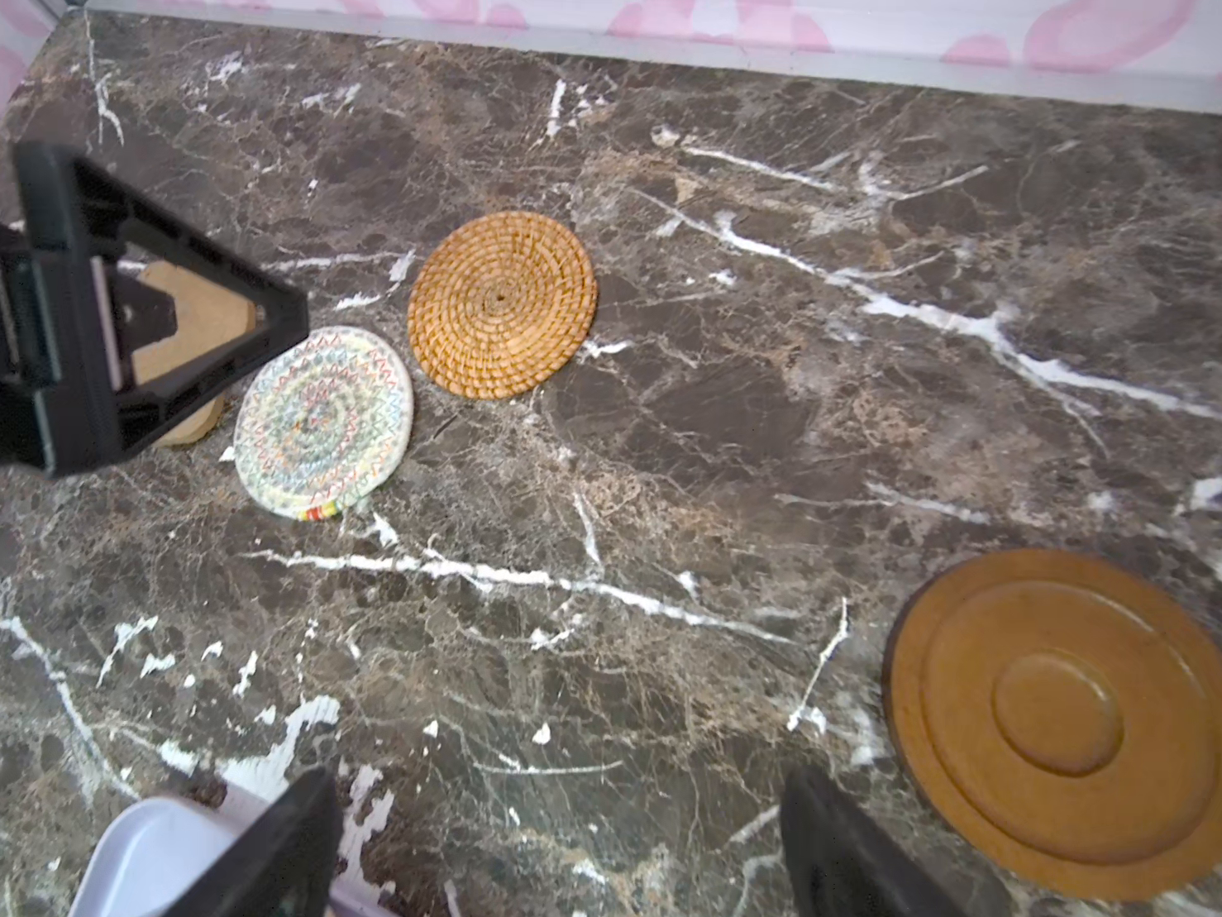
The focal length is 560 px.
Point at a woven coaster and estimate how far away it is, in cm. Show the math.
Position in the image: (326, 409)
Endpoints: (243, 482), (405, 367)
Apparent span = √((405 − 243)² + (482 − 367)²) = 199 px
True span ≈ 10.6 cm
Depth = focal length × true span ÷ apparent span = 560 × 10.6 ÷ 199 = 29.8 cm
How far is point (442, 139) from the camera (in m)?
0.349
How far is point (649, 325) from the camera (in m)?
0.285
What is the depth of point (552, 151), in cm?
32.8
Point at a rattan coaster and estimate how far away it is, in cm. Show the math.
Position in the image: (503, 292)
Endpoints: (429, 377), (572, 234)
Apparent span = √((572 − 429)² + (377 − 234)²) = 202 px
True span ≈ 10.6 cm
Depth = focal length × true span ÷ apparent span = 560 × 10.6 ÷ 202 = 29.4 cm
